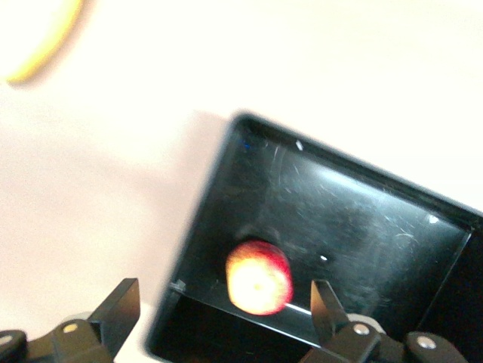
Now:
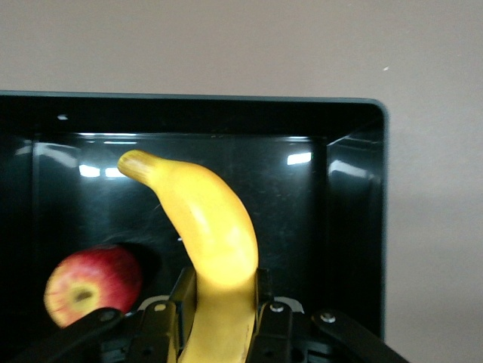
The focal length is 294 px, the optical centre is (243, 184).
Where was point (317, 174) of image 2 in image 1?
[447, 251]
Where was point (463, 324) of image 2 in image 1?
out of view
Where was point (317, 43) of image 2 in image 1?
out of view
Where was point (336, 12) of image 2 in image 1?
out of view
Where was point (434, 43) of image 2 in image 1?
out of view
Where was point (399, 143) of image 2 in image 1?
out of view
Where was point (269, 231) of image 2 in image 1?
[389, 278]
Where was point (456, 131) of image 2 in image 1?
out of view
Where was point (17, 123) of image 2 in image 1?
[248, 125]
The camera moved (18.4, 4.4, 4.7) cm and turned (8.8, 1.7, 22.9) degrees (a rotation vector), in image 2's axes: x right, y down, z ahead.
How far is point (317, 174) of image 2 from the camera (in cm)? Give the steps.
Match in image 1: (447, 251)
Lens distortion: small
Without the rotation = (447, 251) rotated by (-8.8, -1.7, -22.9) degrees = (458, 212)
Disparity in x = 458 − 317 = 141 px
Pixels from centre = 458 − 243 = 215 px
Depth = (focal length × move right − pixels from centre × move ahead) ÷ disparity = (294 × 18.4 − 215 × 4.7) ÷ 141 = (5409.6 − 1010.5) ÷ 141 = 4399.1 ÷ 141 = 31.2 cm
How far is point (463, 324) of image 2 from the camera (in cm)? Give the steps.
Match in image 1: out of view, so can't triangulate
Depth ≈ 31.0 cm
